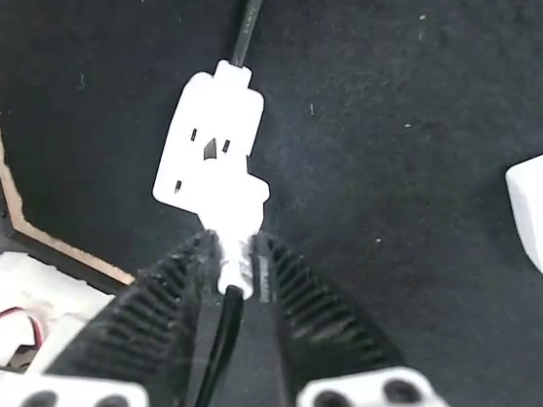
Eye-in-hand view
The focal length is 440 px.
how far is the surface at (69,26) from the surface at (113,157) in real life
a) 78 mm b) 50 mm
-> b
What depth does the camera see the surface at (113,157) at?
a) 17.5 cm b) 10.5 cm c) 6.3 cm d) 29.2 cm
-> a
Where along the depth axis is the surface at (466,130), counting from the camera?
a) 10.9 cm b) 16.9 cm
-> b
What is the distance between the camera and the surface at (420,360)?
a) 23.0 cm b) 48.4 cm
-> a
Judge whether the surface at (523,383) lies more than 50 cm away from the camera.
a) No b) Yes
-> a
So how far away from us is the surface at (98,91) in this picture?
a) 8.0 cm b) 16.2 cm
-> b
